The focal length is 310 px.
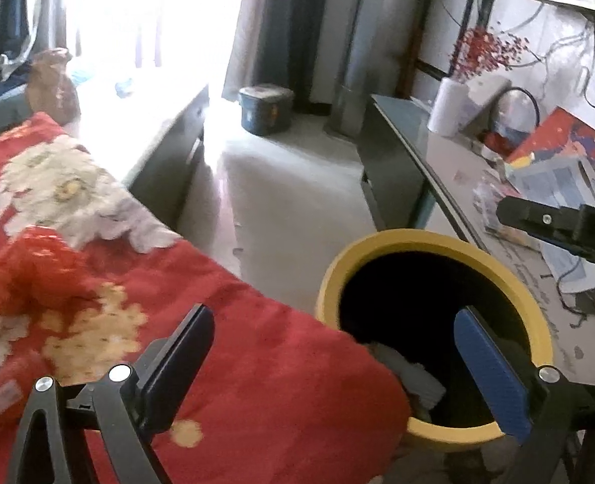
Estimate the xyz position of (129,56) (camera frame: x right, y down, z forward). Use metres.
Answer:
(-1.378, -1.406, 1.849)

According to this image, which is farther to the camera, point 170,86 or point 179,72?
point 179,72

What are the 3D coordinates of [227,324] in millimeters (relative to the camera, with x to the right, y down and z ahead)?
(-46, 54, 193)

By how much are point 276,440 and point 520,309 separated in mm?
331

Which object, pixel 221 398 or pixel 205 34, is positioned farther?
pixel 205 34

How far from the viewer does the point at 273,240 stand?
3.694 ft

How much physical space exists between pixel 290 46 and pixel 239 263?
1443 millimetres

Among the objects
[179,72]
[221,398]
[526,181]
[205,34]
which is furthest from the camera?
[205,34]

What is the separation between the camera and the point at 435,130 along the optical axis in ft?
3.025

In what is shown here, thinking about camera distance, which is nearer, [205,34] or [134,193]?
[134,193]

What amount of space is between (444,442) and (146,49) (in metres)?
2.677

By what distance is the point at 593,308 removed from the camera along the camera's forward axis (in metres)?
0.385

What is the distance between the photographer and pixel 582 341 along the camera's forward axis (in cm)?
33.4

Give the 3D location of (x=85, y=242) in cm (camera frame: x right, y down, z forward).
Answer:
(-19.2, 0.4, 22.9)

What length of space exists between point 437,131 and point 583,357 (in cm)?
83.6

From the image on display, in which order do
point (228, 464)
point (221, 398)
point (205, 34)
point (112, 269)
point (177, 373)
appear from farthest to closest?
point (205, 34)
point (112, 269)
point (221, 398)
point (228, 464)
point (177, 373)

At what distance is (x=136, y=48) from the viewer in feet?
5.909

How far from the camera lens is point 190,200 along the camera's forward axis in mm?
1251

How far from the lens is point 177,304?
0.201 meters

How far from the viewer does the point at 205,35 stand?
2094mm

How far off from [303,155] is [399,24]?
964 millimetres

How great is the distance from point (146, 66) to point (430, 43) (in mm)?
2067

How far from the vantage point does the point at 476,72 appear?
78.1 cm
